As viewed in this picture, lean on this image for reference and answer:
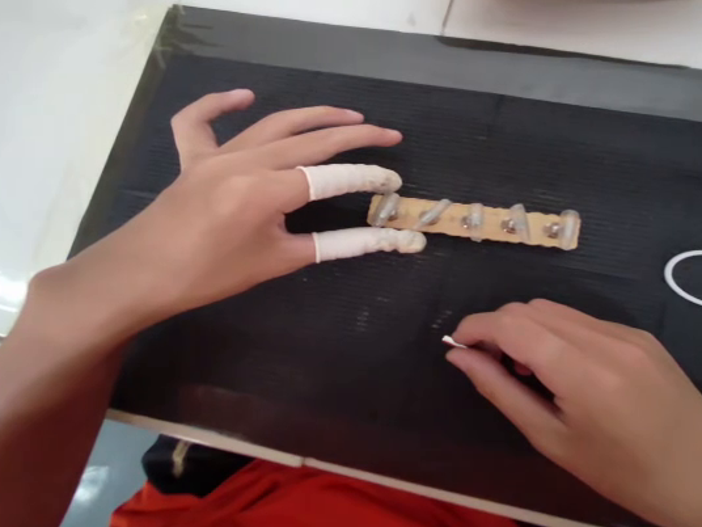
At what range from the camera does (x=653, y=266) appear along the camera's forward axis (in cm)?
20.4

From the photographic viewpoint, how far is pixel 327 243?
195 millimetres

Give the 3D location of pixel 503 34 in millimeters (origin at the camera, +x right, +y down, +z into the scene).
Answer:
(90, -178, 205)

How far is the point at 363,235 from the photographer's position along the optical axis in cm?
19.6

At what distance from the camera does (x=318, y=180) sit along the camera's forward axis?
0.539 ft

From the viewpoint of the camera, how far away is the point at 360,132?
0.185 metres

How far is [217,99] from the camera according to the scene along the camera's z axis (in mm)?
182

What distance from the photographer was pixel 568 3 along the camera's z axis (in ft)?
0.635

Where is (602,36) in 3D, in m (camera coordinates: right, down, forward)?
(0.144, -0.171, 0.193)

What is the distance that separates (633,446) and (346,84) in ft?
0.858

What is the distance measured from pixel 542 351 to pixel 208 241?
0.140 meters

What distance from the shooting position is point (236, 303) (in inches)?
10.09

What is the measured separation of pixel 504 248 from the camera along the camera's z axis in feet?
0.719

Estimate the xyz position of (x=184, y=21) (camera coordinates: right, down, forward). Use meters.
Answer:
(-0.108, -0.206, 0.244)

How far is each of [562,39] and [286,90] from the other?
170 mm
